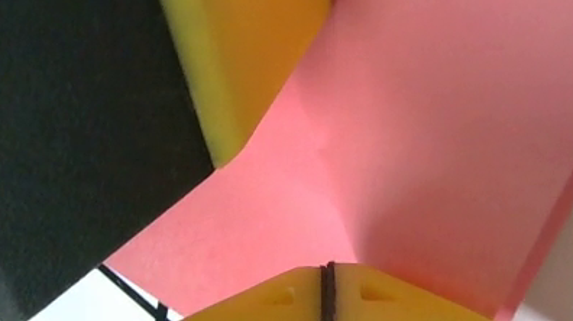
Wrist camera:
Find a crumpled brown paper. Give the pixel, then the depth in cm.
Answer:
I can't spot any crumpled brown paper.
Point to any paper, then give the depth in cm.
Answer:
(433, 81), 10 centimeters
